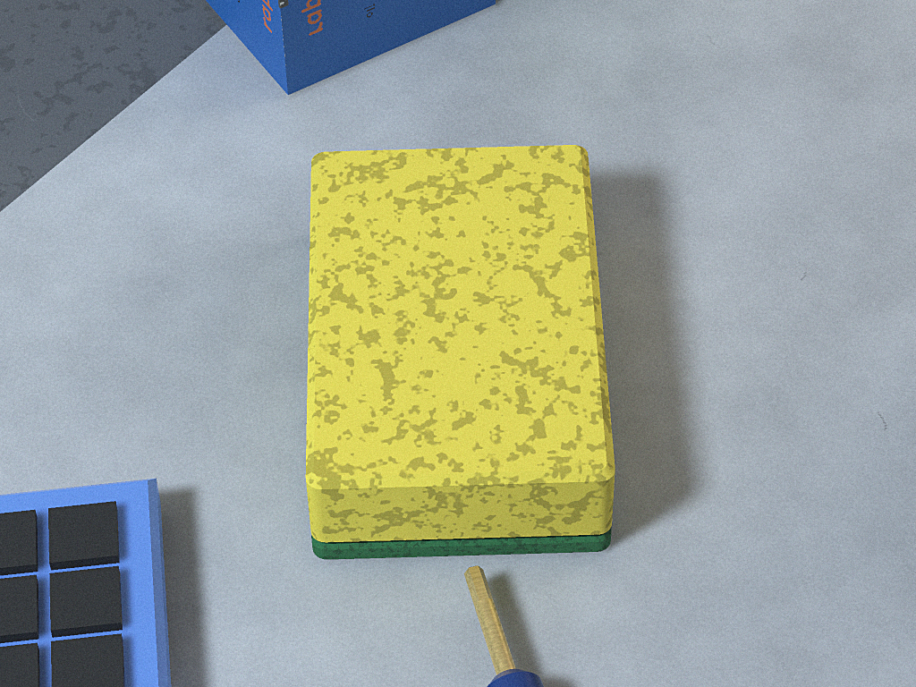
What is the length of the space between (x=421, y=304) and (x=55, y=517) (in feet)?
0.337

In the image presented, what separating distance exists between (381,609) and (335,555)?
1.8cm

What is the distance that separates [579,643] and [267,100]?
20.2cm

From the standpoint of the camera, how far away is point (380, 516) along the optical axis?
58.1 cm

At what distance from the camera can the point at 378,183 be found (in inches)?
24.96

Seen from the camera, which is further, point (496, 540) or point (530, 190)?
point (530, 190)

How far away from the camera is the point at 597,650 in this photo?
22.70 inches

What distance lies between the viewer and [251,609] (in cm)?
58.5

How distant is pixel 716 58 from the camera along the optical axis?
0.708m

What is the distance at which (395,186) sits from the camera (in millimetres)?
633

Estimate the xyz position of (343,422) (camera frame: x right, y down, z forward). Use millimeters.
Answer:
(-27, 19, 583)

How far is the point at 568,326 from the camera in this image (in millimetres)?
601

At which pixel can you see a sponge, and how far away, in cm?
(456,355), 59.6 cm

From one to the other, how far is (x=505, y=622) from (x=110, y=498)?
99 mm

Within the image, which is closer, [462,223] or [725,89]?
[462,223]

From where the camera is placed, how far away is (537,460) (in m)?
0.575

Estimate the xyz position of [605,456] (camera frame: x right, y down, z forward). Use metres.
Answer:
(0.034, 0.026, 0.575)
